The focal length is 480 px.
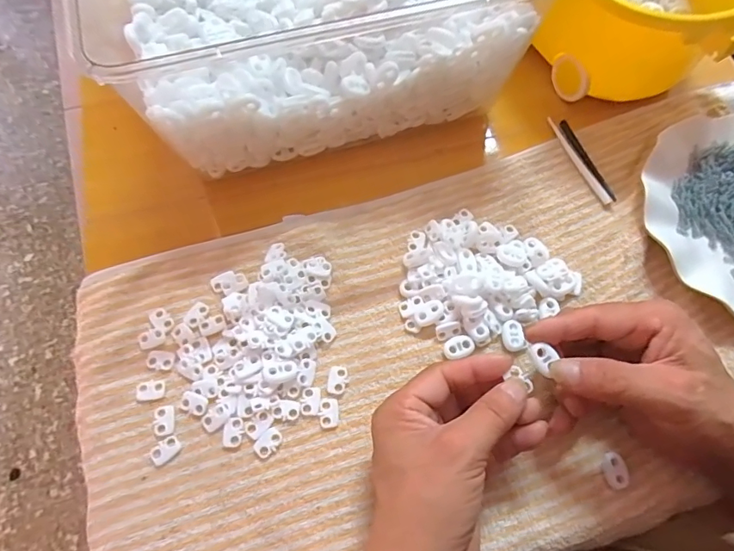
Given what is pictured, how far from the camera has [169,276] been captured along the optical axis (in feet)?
1.19

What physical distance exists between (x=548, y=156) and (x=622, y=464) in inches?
9.65

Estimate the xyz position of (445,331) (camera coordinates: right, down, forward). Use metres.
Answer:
(0.056, 0.040, 0.339)

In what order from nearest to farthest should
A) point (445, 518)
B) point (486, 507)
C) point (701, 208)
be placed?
point (445, 518), point (486, 507), point (701, 208)

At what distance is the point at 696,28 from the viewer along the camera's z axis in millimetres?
335

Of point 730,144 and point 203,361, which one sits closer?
point 203,361

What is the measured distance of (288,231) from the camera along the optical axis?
14.70 inches

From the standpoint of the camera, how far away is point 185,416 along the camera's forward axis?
0.32m

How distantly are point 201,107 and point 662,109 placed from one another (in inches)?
15.35

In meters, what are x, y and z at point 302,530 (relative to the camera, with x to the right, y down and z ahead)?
(-0.039, 0.155, 0.296)

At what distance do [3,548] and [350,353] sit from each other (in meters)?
0.75

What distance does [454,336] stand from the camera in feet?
1.11

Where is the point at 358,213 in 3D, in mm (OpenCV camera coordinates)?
(-6, -49, 382)

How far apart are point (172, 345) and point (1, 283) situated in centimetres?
79.1

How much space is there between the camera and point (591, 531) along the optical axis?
29.3cm

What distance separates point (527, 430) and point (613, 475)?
3.04 inches

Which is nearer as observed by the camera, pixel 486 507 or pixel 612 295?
pixel 486 507

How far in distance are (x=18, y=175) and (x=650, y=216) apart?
1140 millimetres

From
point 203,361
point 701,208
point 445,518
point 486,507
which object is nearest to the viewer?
point 445,518

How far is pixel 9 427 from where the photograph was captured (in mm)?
819

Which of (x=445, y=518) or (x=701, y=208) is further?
(x=701, y=208)

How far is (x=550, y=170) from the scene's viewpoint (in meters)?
0.40

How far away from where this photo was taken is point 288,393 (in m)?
0.33
